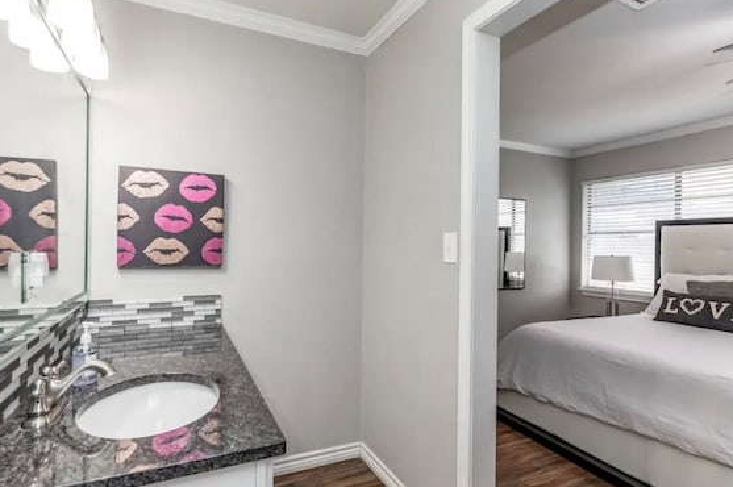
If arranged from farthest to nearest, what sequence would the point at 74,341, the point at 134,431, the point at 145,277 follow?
the point at 145,277 → the point at 74,341 → the point at 134,431

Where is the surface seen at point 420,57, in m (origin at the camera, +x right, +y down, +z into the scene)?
(0.26, -0.90, 1.91)

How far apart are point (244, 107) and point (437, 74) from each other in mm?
1012

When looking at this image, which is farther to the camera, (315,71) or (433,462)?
(315,71)

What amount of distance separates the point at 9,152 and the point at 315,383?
1.77 m

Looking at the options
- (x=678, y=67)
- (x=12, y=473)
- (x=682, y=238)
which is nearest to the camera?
(x=12, y=473)

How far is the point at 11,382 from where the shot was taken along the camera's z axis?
94 cm

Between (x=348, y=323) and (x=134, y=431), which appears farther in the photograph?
(x=348, y=323)

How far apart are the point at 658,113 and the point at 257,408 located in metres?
4.42

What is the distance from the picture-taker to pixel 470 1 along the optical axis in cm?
159

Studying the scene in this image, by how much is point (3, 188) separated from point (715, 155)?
5272mm

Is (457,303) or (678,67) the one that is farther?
(678,67)

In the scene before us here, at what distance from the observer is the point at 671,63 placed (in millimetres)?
2797

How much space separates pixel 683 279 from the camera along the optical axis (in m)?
3.84

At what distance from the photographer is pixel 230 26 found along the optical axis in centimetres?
204

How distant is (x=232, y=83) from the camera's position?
2.04 m

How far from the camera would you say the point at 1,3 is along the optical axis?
0.96m

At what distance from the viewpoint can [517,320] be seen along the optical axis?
478 centimetres

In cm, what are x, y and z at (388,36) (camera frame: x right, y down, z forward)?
(12, -114, 217)

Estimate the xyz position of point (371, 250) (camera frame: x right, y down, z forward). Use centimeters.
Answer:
(3, 4, 233)

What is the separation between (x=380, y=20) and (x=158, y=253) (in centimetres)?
168

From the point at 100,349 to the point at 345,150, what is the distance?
1.61 m

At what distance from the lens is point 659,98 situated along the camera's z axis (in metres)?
3.44
